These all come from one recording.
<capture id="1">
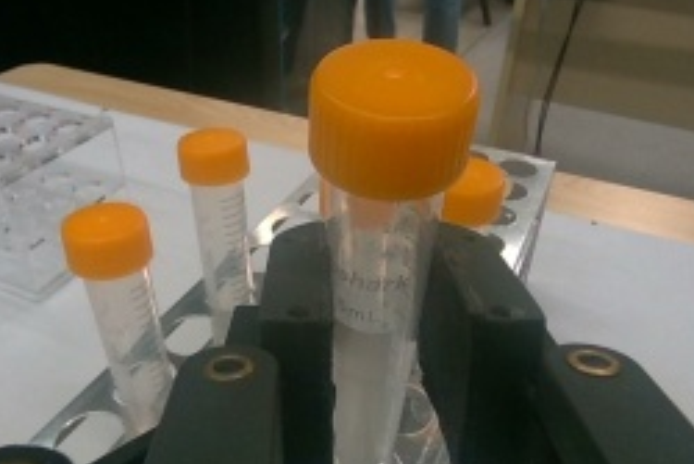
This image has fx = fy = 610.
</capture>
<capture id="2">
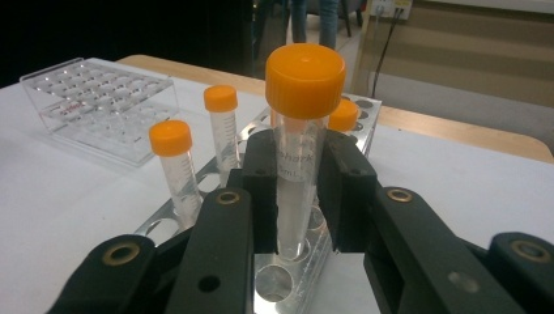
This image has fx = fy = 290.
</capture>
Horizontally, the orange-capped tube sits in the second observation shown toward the left.
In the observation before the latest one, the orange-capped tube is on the left.
